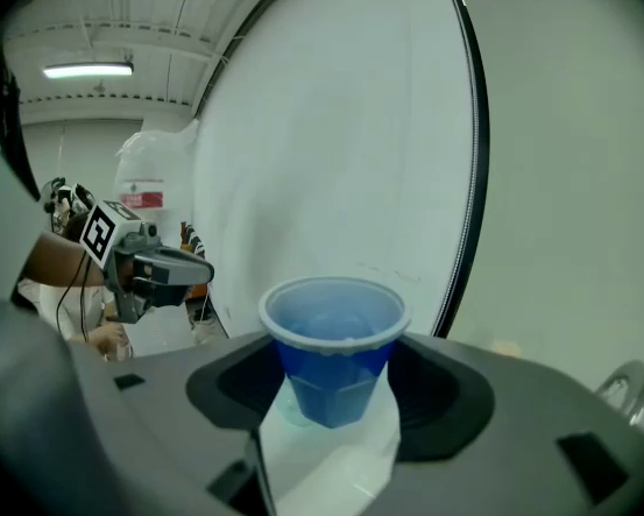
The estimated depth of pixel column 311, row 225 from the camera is 39.3 cm.
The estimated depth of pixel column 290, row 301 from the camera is 11.2 cm.
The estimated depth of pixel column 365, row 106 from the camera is 24.9 cm.
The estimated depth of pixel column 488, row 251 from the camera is 21.9 cm.
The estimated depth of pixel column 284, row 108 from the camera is 42.1 cm.
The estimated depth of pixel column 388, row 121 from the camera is 22.8 cm.
